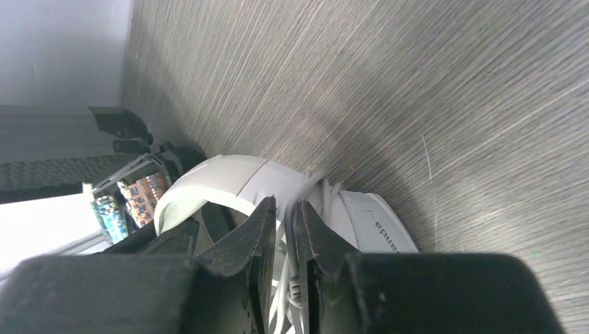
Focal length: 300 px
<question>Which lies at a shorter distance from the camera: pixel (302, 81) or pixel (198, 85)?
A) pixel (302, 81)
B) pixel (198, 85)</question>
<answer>A</answer>
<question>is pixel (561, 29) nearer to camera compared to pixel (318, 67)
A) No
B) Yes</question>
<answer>B</answer>
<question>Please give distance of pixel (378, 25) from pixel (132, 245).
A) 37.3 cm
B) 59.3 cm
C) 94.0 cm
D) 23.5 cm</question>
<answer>D</answer>
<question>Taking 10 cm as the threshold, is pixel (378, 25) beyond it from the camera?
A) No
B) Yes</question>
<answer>B</answer>
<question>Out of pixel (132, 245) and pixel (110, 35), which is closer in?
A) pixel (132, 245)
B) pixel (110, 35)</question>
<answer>A</answer>
